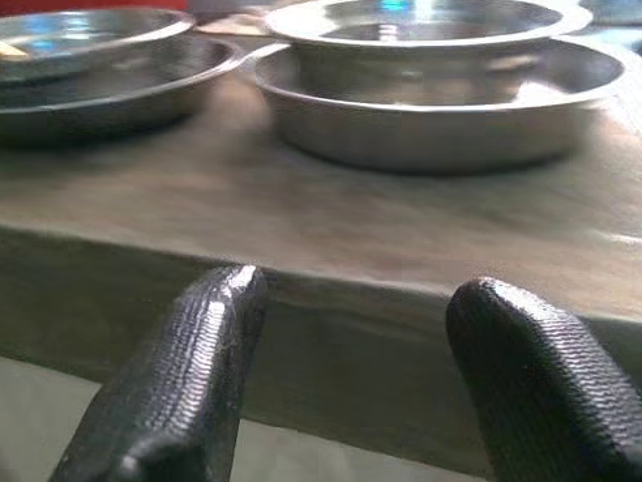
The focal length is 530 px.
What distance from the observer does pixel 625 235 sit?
0.174 meters

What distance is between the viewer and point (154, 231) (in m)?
0.188

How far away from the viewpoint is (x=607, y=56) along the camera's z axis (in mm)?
255

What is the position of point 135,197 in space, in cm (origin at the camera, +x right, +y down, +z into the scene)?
(-7.5, -1.7, 21.4)

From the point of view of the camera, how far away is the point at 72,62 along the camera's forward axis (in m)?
0.238

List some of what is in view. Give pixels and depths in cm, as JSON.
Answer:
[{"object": "plate", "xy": [423, 122], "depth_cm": 18.6}]

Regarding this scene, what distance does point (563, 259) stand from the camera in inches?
6.40

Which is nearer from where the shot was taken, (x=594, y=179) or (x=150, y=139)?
(x=594, y=179)

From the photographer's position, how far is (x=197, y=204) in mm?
205

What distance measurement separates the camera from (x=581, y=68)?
10.52 inches

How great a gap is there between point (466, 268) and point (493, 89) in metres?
0.099

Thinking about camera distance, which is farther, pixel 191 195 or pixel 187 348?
pixel 191 195

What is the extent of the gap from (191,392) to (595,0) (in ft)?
1.898

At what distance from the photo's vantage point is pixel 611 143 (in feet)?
0.798

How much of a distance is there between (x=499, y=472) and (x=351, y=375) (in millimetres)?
99

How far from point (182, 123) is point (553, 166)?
0.632ft

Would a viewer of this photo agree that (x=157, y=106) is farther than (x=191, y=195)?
Yes

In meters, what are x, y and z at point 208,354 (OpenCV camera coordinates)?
(-0.014, 0.014, 0.068)
